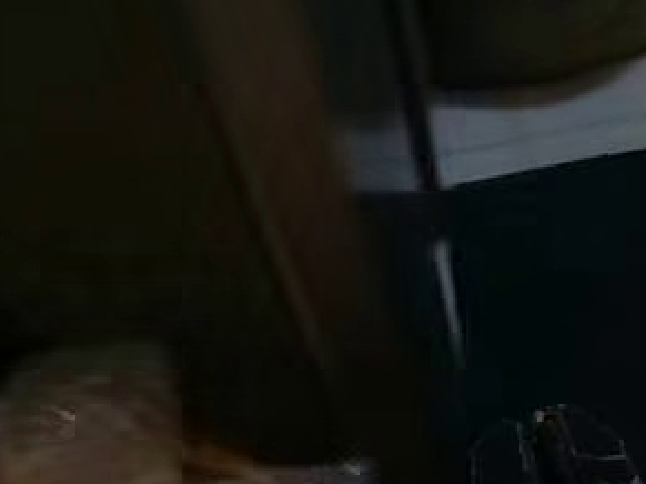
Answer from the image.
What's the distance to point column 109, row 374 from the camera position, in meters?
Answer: 0.43 meters
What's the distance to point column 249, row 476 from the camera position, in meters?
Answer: 0.41 meters
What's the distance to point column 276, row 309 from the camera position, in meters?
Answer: 0.58 meters
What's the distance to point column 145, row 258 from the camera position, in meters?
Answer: 0.55 meters
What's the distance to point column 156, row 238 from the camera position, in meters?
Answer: 0.54 meters
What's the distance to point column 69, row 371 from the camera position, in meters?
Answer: 0.43 meters
